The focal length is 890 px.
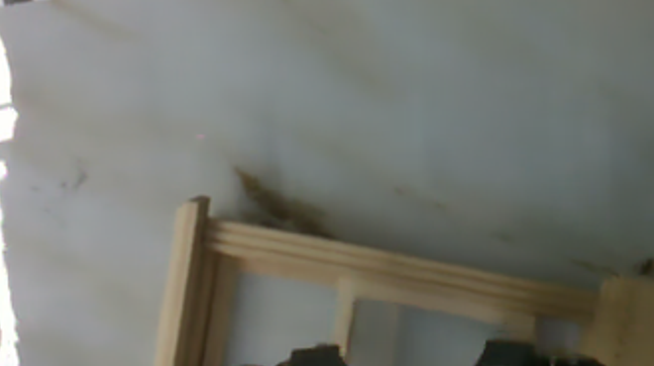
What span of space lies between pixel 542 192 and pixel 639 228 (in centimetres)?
3.0

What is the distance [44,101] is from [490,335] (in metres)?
0.16

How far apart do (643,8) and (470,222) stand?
8.2cm

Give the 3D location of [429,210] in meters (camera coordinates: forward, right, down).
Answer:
(0.273, 0.031, 0.009)

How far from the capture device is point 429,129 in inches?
10.61

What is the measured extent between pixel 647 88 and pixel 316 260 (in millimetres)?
109

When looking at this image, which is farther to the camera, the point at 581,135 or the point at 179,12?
the point at 179,12

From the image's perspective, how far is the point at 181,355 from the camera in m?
0.28

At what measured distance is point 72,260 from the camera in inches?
12.00

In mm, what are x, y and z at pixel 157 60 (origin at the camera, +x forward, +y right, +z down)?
(288, -53, -39)

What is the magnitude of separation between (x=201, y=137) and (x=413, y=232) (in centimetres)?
7.3

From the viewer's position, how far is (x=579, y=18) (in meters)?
0.25

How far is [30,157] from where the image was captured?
0.30 metres

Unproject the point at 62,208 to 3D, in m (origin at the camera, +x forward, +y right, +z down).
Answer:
(0.303, -0.085, 0.008)

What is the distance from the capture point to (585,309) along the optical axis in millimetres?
253

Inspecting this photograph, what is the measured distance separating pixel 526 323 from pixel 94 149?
0.15 m

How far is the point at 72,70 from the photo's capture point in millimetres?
295

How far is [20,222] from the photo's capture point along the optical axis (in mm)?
307

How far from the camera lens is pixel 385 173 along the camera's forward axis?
275mm

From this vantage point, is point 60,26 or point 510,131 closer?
point 510,131

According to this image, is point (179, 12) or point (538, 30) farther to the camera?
point (179, 12)
